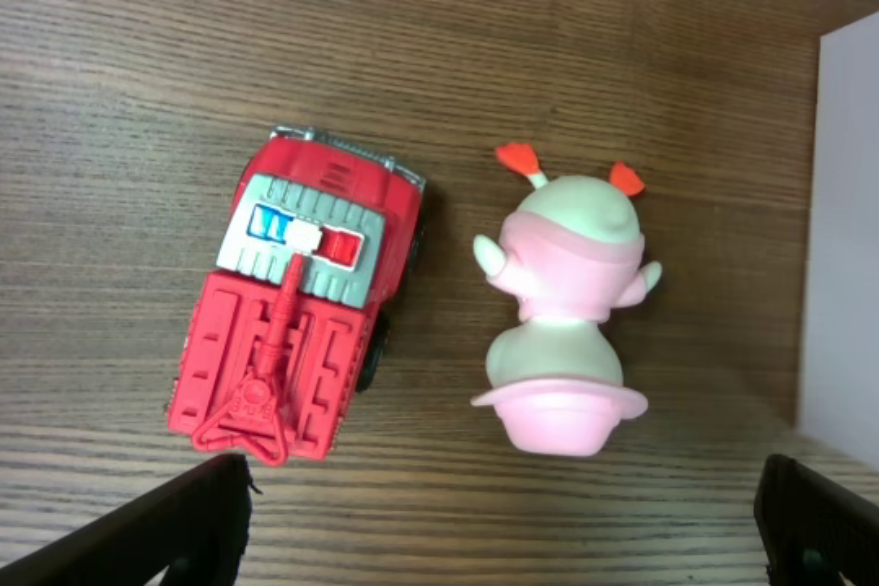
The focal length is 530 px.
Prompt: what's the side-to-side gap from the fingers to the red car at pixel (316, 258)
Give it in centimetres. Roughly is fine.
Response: Just about 5 centimetres to the left.

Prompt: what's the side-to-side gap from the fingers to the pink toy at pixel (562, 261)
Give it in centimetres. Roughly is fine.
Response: Just about 2 centimetres to the right.

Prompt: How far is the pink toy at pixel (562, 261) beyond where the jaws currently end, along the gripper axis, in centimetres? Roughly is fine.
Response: Estimated 10 centimetres.

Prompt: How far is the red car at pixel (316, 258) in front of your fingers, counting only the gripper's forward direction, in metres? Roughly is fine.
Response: The red car at pixel (316, 258) is 0.06 metres ahead.

